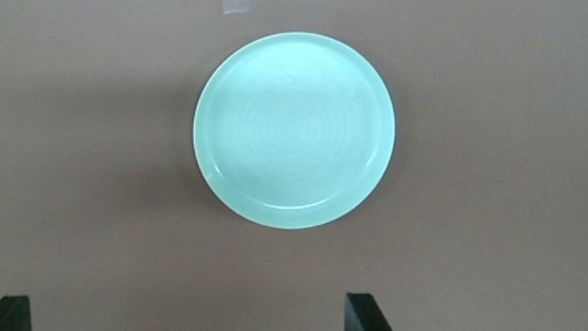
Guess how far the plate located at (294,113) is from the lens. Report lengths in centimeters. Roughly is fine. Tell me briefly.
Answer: The plate located at (294,113) lies at roughly 50 cm from the camera.
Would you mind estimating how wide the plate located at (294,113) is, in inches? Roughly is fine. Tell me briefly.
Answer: Edge to edge, the plate located at (294,113) spans 7 in.
